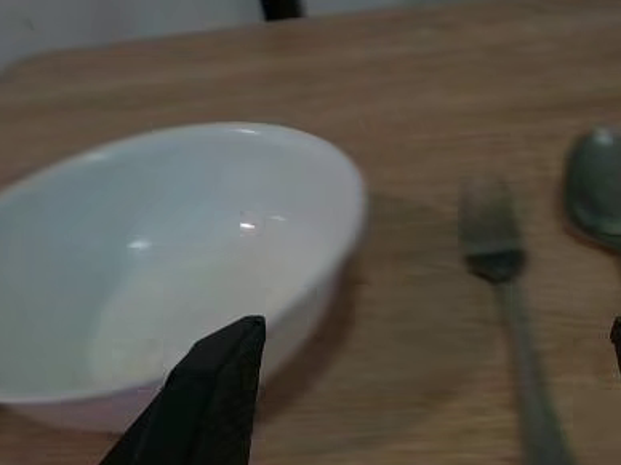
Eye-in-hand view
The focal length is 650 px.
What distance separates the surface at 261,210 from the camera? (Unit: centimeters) 26.7 centimetres.
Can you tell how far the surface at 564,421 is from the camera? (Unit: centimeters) I'd say 18.0 centimetres.
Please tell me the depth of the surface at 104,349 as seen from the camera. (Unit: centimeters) 24.1 centimetres from the camera.
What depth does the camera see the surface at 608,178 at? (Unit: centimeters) The depth is 24.4 centimetres.
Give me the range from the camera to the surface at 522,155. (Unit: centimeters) The surface at 522,155 sits about 29.9 centimetres away.
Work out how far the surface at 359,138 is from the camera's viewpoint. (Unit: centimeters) The camera is 34.1 centimetres from the surface at 359,138.
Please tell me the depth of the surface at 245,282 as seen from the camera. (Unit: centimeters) Roughly 25.6 centimetres from the viewpoint.
